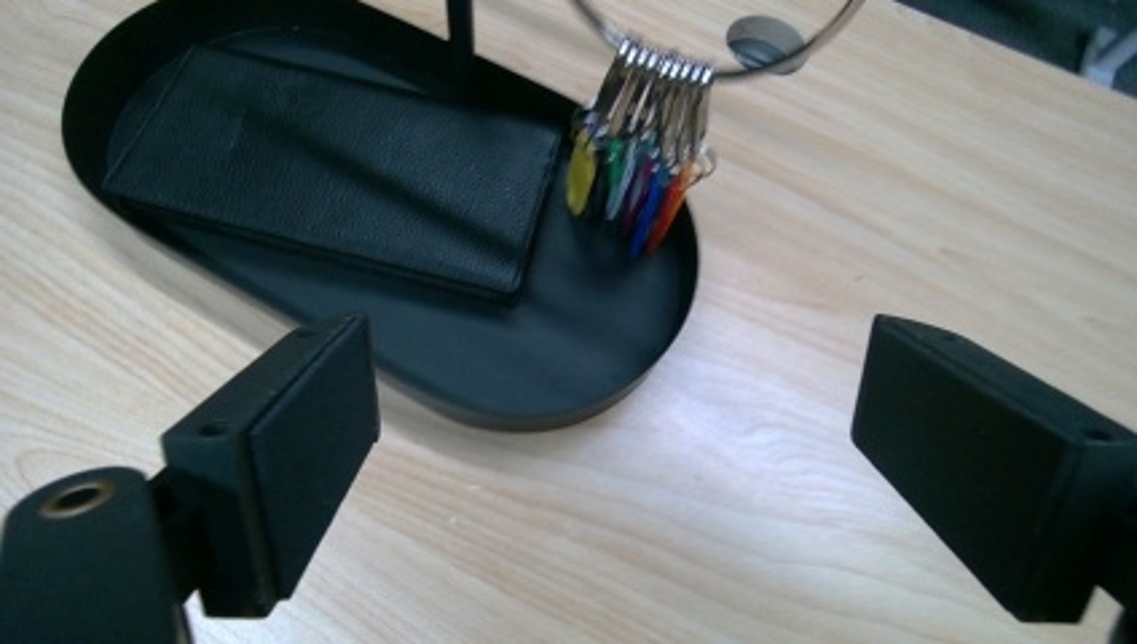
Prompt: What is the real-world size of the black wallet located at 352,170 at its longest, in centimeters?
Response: 18.3 centimeters

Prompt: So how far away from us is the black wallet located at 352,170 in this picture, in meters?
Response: 0.262 meters

